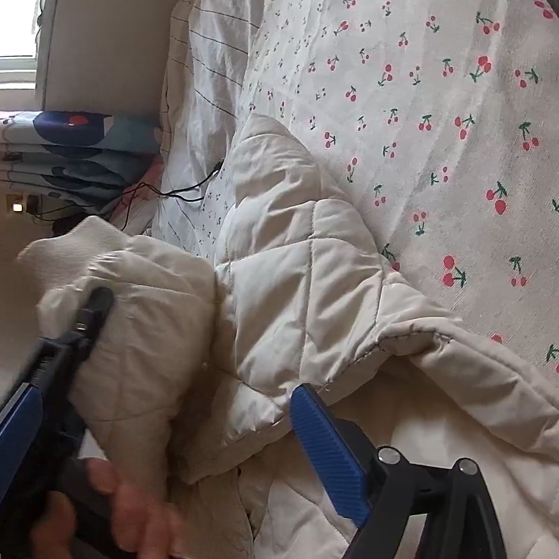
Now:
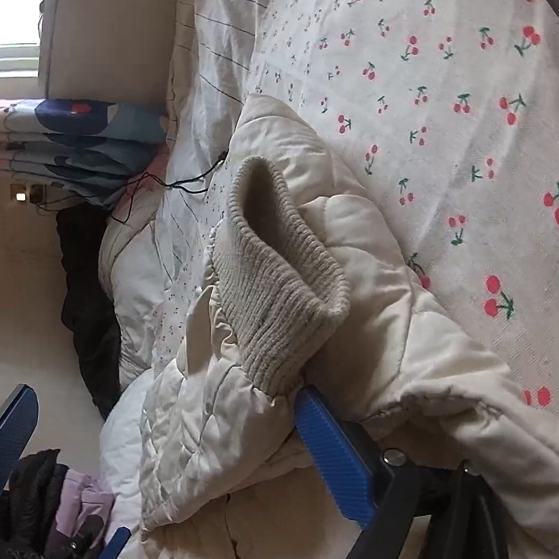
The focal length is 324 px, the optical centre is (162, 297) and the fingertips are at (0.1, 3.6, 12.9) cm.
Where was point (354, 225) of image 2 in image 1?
[337, 222]
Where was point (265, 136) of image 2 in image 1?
[264, 150]
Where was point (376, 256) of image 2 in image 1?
[354, 245]
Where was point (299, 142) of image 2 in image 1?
[293, 156]
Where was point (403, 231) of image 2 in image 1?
[377, 227]
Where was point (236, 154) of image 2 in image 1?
[236, 165]
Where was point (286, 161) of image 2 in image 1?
[282, 171]
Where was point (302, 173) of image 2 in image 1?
[294, 182]
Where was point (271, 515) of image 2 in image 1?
[281, 480]
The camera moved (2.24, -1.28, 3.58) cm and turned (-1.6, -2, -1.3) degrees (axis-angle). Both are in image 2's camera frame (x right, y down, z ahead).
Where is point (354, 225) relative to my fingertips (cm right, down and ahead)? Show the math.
Match in image 1: (337, 222)
Lens distortion: large, but it mostly cancels out here
Corrected for the turn = (337, 222) rotated by (1.6, 2, 1.3) degrees = (355, 215)
Shift in y = 215 − 225 = -10 px
Pixels from centre = 215 − 297 = -82 px
Depth = (focal length × move down − pixels from centre × move ahead) ÷ shift = (324 × (-1.28) − (-82) × 3.58) ÷ (-10) = (-414.72 − (-293.56)) ÷ (-10) = -121.16 ÷ (-10) = 12.1 cm
Right of the camera ≈ 8.4 cm
Down from the camera ≈ -3.1 cm
Offset = (right, down, depth) − fingertips = (8.4, -3.1, 12.1) − (0.1, 3.6, 12.9) = (8.3, -6.7, -0.8) cm
If I closed now, would that point be between the fingertips? no
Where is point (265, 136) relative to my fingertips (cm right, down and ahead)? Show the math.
Match in image 1: (264, 150)
Lens distortion: too large to triangulate
Estimated depth ≈ 16.9 cm
Right of the camera ≈ 6.1 cm
Down from the camera ≈ -9.6 cm
Offset = (right, down, depth) − fingertips = (6.1, -9.6, 16.9) − (0.1, 3.6, 12.9) = (6.0, -13.2, 4.0) cm
If I closed now, would that point be between the fingertips? no
